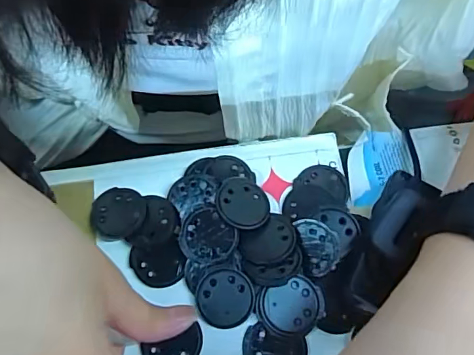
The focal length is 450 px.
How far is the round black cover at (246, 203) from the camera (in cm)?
23.8
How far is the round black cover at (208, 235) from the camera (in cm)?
23.1
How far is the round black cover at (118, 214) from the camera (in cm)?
24.0
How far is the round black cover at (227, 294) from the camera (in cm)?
22.5
